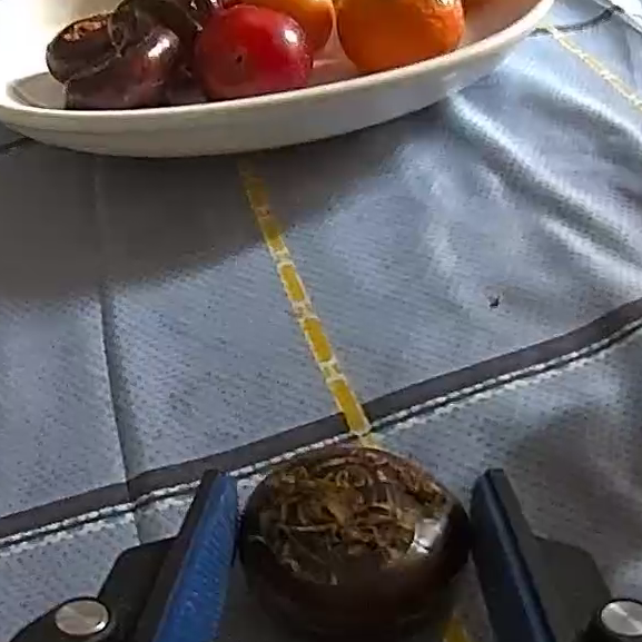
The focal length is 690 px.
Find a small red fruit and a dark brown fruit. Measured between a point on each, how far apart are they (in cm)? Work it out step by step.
Small red fruit: at (247, 52), depth ≈ 19.8 cm
Dark brown fruit: at (352, 544), depth ≈ 11.0 cm
Offset in the image plane ≈ 12.4 cm
Depth offset = 19.8 − 11.0 = 8.8 cm
Total distance = √(offset in the image plane² + depth offset²) = √(12.4² + 8.8²) = 15.2 cm
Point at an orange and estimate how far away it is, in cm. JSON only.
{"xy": [402, 12], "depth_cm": 21.0}
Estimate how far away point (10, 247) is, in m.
0.202
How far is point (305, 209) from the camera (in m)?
0.205
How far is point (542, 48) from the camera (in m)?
0.277
